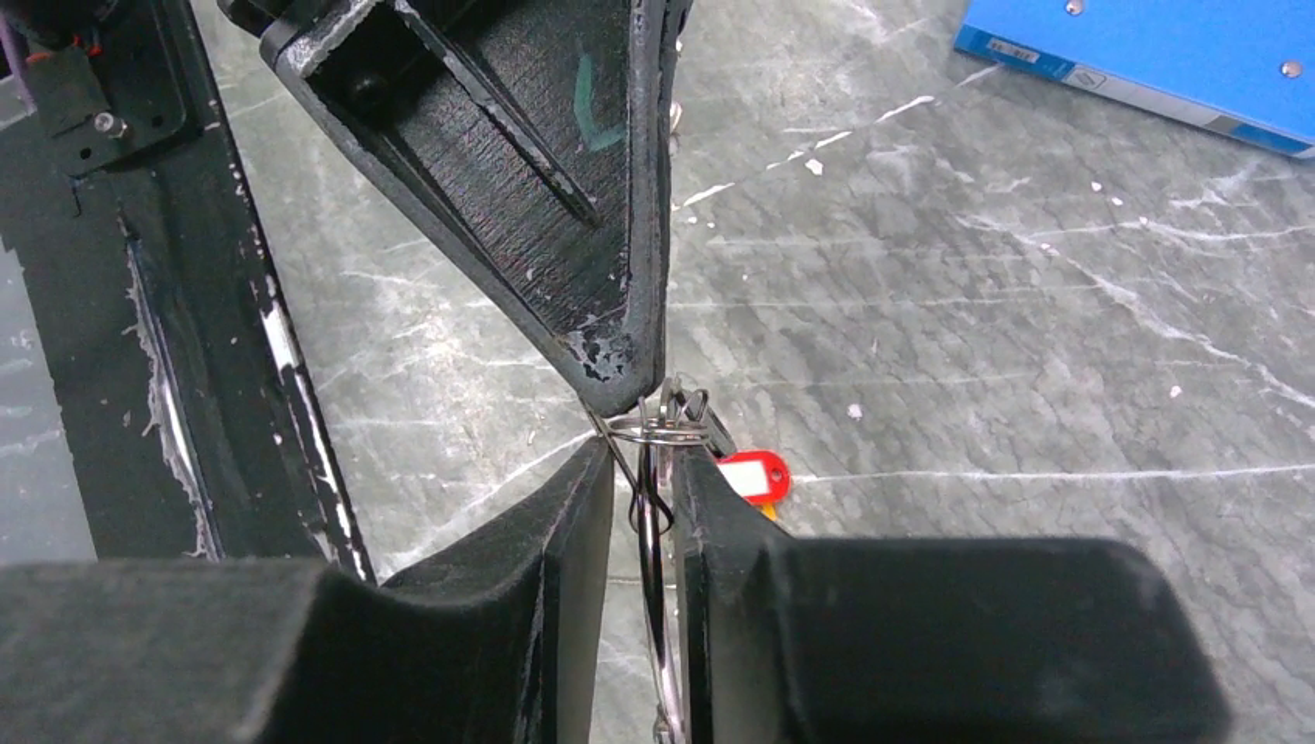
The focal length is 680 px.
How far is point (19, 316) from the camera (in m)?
0.329
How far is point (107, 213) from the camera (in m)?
0.333
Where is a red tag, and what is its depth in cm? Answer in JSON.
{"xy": [755, 471], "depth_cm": 28.2}
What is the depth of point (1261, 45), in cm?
27.4
